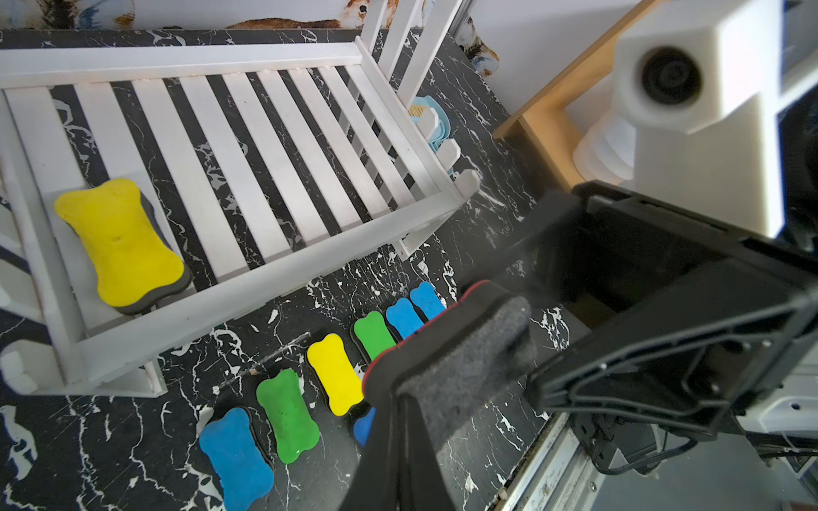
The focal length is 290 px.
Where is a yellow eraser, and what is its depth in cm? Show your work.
Location: (328, 357)
Opposite edges: (321, 381), (352, 367)
Span in the image = √((352 − 321)² + (381 − 367)²) = 34 px
Actual span ≈ 3.3 cm
Distance = focal length × actual span ÷ span in the image = 290 × 3.3 ÷ 34 = 28.1 cm
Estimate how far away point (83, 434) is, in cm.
22.4
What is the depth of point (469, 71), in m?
0.66
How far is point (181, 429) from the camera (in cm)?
24.6
